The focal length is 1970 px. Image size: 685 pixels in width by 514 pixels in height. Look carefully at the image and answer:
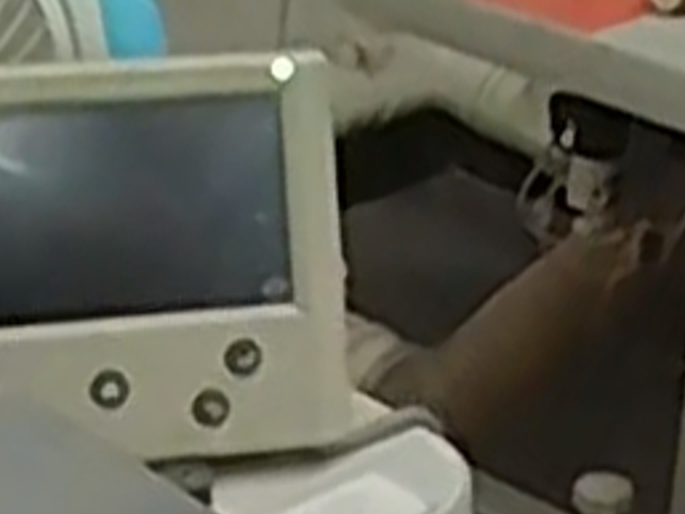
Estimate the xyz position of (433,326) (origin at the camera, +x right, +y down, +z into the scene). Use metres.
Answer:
(0.130, 0.100, 2.861)

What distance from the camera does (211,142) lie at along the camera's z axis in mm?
824

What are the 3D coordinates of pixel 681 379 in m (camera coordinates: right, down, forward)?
(0.313, 0.113, 1.809)

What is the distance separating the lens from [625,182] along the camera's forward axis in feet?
5.181

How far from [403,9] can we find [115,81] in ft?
2.580

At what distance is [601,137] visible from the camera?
1538mm

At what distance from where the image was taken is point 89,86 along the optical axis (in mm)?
813

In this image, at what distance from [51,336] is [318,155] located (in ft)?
0.427

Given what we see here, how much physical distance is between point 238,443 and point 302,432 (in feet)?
0.095

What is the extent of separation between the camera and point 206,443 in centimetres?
83.7

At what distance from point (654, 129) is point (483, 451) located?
2.012 feet

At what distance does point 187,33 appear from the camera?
2.679 meters

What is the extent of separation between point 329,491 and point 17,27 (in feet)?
0.767

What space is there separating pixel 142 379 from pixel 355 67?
83.34 inches

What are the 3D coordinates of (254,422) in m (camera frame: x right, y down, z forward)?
(-0.037, 0.070, 0.839)

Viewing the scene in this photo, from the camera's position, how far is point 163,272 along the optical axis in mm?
831

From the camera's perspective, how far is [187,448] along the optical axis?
836 mm

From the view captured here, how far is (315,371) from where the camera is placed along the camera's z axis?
84.6 cm
